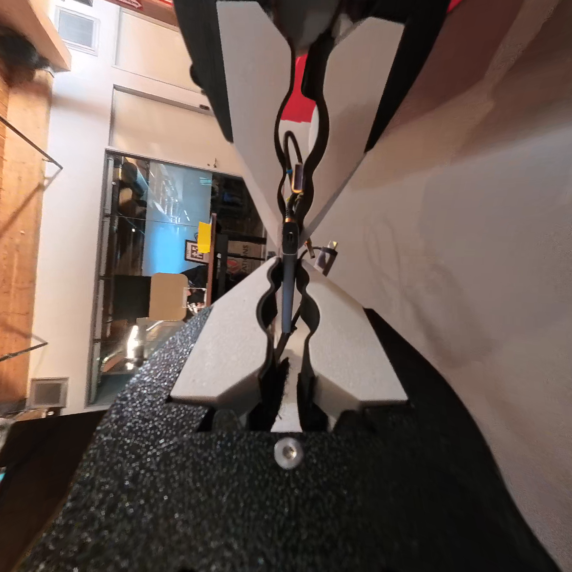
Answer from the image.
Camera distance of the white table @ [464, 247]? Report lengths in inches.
About 7.0 in.
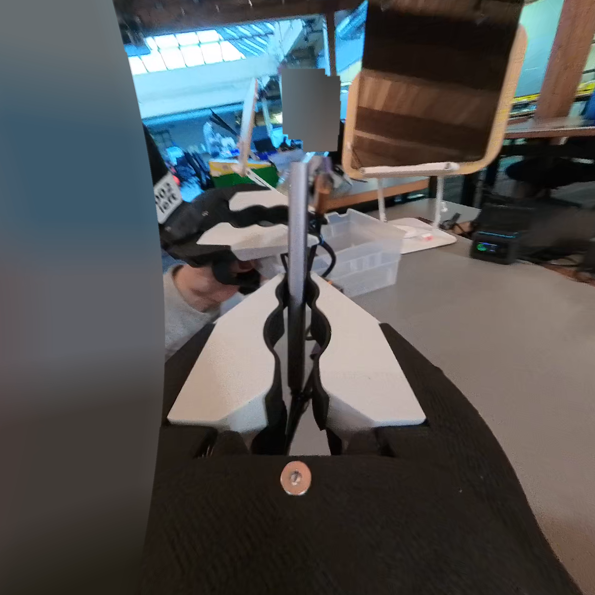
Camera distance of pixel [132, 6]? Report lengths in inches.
About 154.0 in.
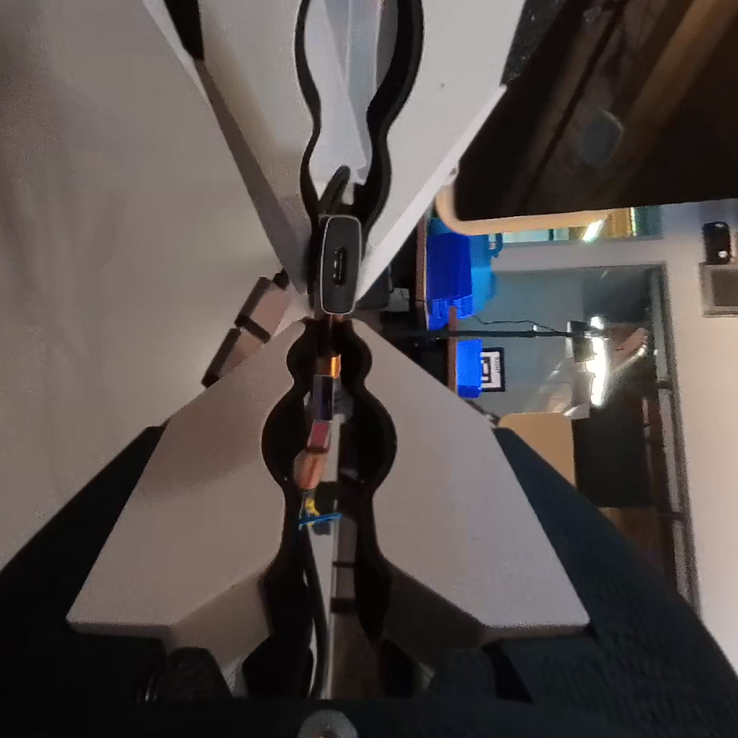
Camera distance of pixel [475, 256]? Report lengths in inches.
About 93.5 in.
